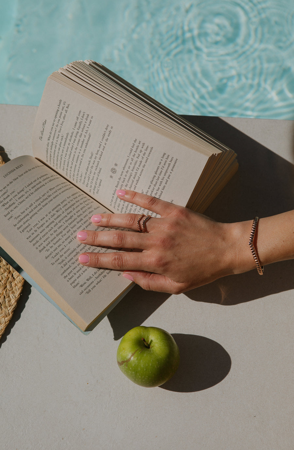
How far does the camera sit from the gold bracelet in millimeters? 426 mm
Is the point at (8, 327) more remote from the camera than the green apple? yep
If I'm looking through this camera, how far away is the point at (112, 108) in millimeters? 416 mm
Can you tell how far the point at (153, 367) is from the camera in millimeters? 407 mm
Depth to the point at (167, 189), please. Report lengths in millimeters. 420 mm
